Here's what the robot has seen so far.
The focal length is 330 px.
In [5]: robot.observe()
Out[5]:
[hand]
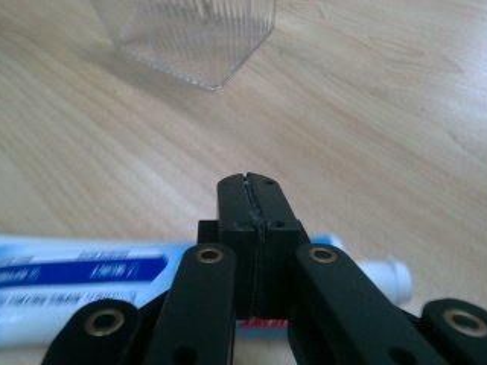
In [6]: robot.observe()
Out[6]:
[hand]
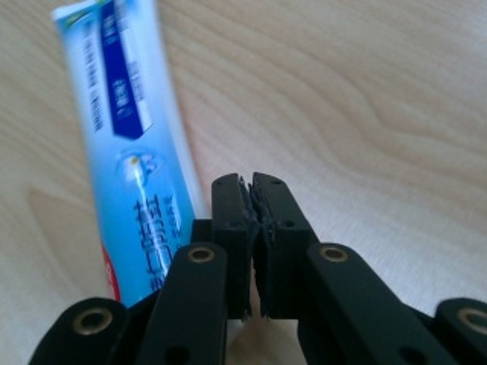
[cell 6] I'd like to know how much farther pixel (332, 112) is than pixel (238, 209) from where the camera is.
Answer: Roughly 59 millimeters
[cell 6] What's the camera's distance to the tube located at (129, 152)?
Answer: Roughly 127 millimeters
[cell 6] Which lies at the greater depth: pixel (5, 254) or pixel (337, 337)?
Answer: Pixel (5, 254)
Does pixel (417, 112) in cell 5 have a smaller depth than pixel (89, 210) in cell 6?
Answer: No
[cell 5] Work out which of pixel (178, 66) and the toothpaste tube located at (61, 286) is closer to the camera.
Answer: The toothpaste tube located at (61, 286)
